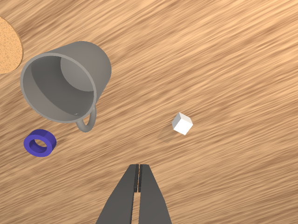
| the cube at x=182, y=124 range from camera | 326 millimetres |
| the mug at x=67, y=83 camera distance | 307 millimetres |
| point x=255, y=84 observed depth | 323 millimetres |
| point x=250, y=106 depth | 341 millimetres |
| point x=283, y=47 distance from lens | 296 millimetres |
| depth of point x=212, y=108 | 343 millimetres |
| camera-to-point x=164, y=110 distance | 342 millimetres |
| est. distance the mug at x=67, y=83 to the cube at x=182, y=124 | 204 millimetres |
